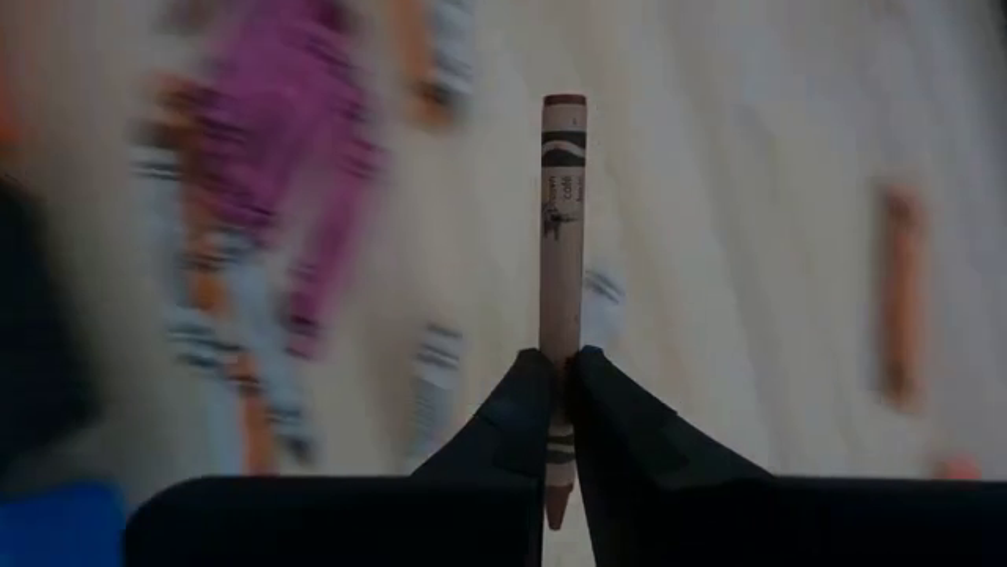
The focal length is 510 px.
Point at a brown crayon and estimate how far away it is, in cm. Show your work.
Pixel: (903, 210)
Edges: (903, 188), (903, 410)
Apparent span = 410 - 188 = 222 px
Real span ≈ 8.4 cm
Depth = focal length * real span / apparent span = 510 * 8.4 / 222 = 19.3 cm
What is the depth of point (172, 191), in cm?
18.7
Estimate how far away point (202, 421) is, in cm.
18.6
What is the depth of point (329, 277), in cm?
18.5
